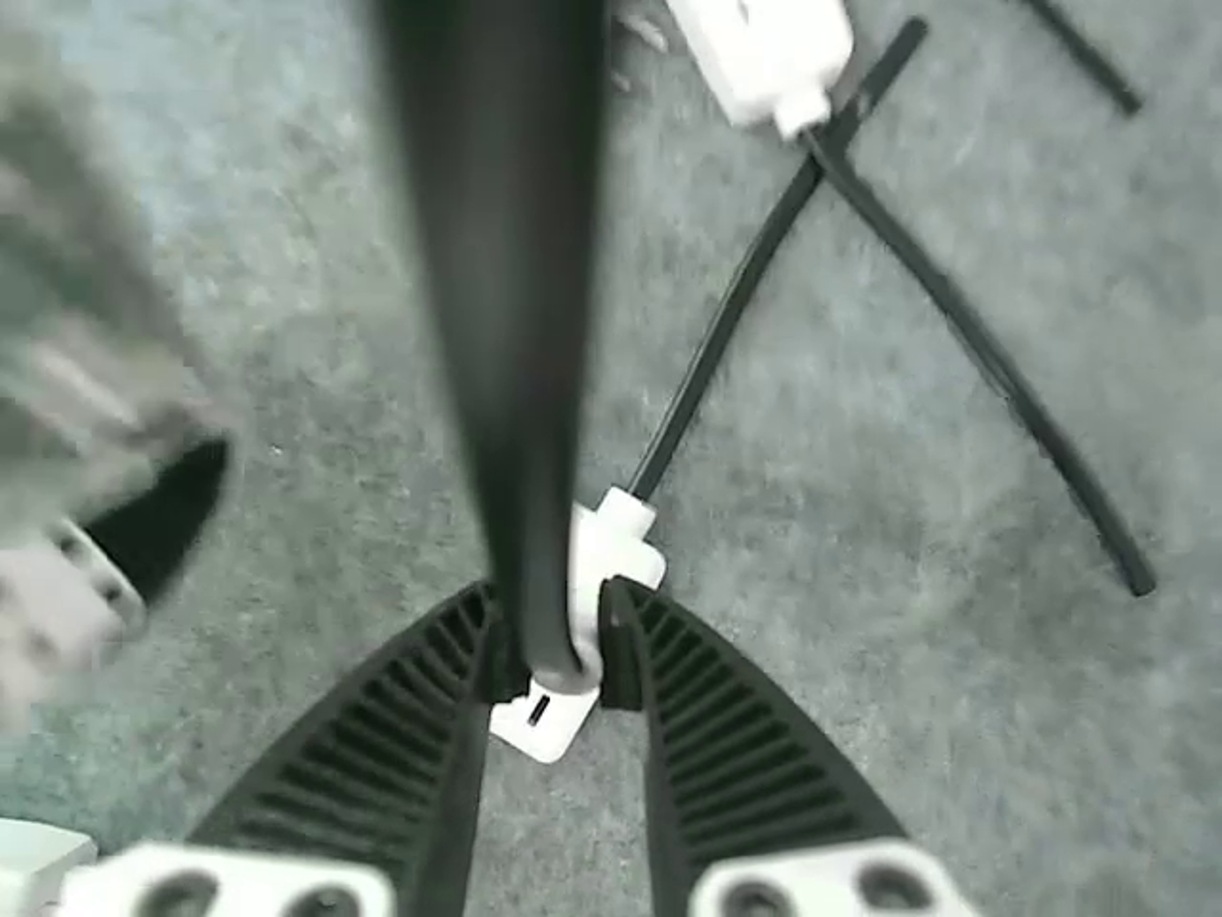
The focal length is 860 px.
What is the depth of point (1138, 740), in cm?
18.8
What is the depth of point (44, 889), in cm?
17.8
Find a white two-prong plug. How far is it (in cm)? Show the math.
Location: (541, 725)
Edges: (533, 756), (635, 499)
Apparent size = sqrt((635 - 533)^2 + (756 - 499)^2) = 277 px
Real size ≈ 5.7 cm
Distance = focal length * real size / apparent size = 860 * 5.7 / 277 = 17.7 cm
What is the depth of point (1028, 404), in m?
0.194
